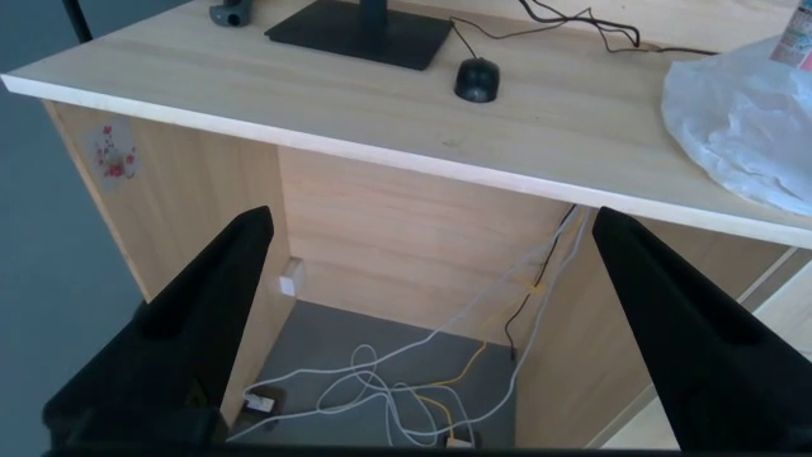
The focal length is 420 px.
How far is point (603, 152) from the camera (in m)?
0.414
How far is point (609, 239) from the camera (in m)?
0.125
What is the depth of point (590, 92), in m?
0.517
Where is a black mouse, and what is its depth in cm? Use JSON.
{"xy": [477, 76], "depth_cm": 46.2}
